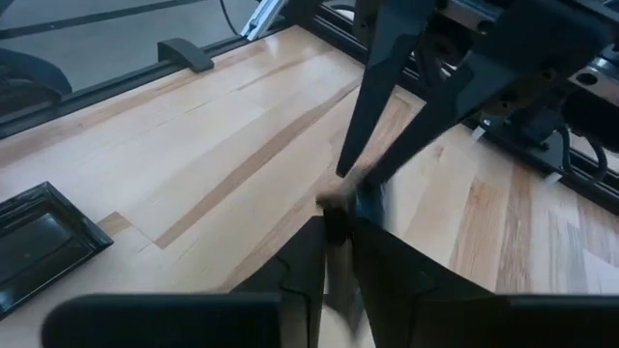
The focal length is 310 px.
How far are the fingers' ends from the small square black dish seen at (52,238)?

7.1 inches

